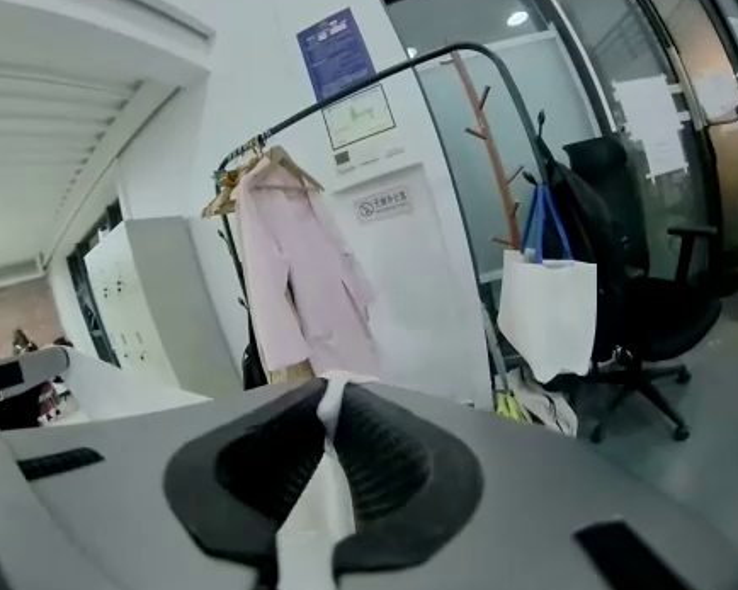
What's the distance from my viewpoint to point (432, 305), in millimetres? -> 1182 mm
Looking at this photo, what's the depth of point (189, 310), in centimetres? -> 136.0 cm
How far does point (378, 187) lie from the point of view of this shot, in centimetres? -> 106.2 cm
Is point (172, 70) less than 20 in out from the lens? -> no
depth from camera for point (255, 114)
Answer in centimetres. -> 103.8 cm
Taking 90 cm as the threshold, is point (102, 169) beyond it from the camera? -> yes
